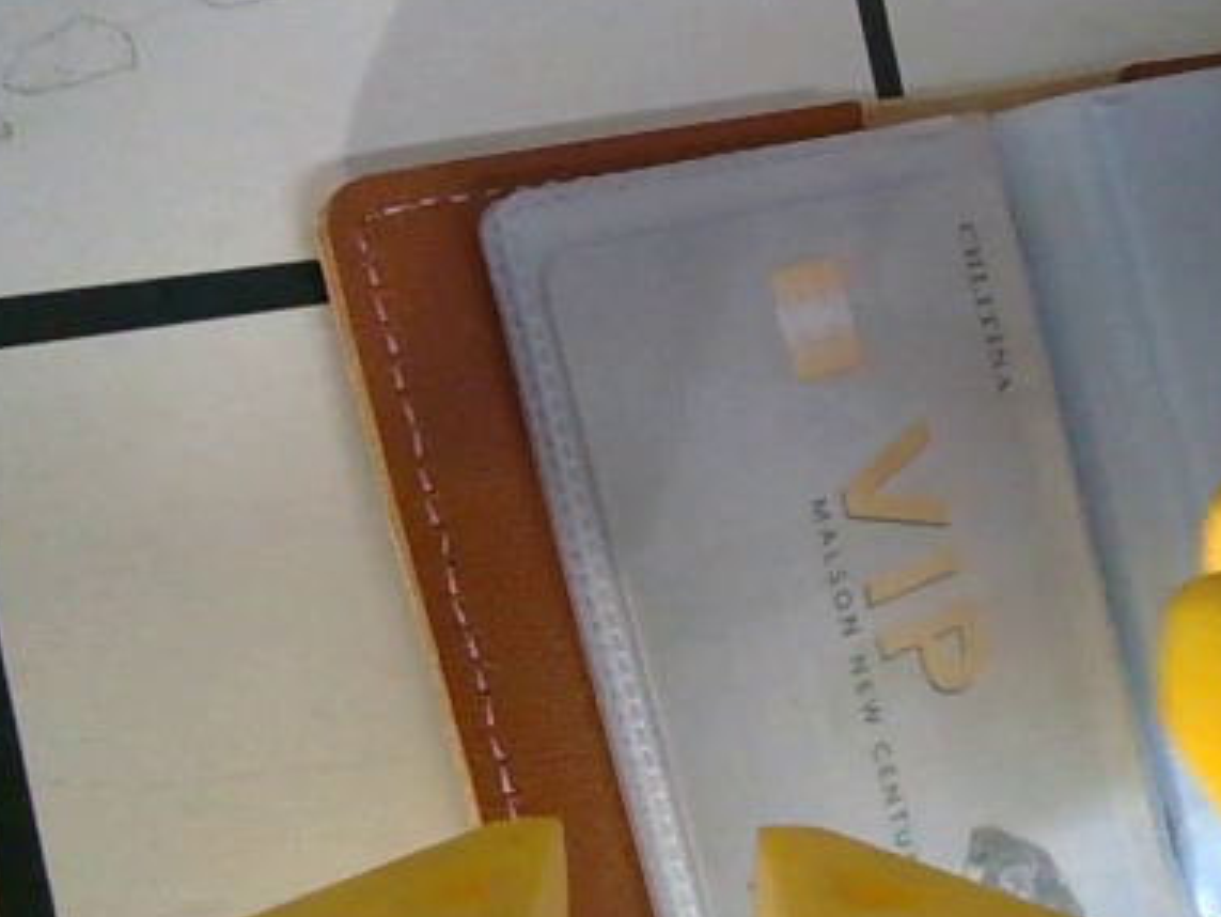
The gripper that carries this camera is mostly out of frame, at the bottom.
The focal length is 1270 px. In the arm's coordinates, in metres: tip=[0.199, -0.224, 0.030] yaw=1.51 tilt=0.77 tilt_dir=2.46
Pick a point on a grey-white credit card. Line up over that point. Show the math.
Grey-white credit card: pixel (902, 549)
Spot straight below the gripper: (529, 836)
Error right in the picture ≈ 0.035 m
Error up in the picture ≈ 0.026 m
Picture right, in the arm's axes = (cos(yaw), sin(yaw)) = (cos(1.51), sin(1.51)) = (0.061, 0.998)
Picture up, in the arm's axes = (-sin(yaw), cos(yaw)) = (-0.998, 0.061)
Move = error right * picture right + error up * picture up = 0.035 * (0.061, 0.998) + 0.026 * (-0.998, 0.061) = (-0.024, 0.037) m
Goal = tip + move = (0.199, -0.224) + (-0.024, 0.037) = (0.175, -0.187) m
Distance to move = sqrt((-0.024)^2 + 0.037^2) = 0.044 m
Already lined up (within 0.02 m)? 0.044 >= 0.02, so no
